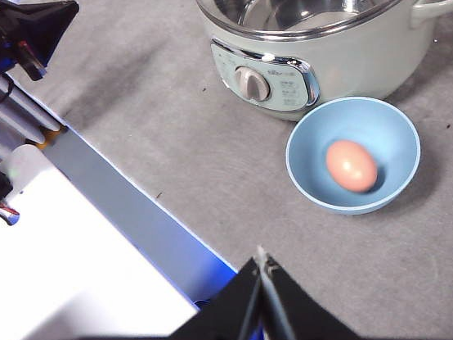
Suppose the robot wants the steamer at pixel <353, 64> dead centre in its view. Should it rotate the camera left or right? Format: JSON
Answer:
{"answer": "right"}
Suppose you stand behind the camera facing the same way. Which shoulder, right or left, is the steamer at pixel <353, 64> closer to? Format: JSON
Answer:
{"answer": "right"}
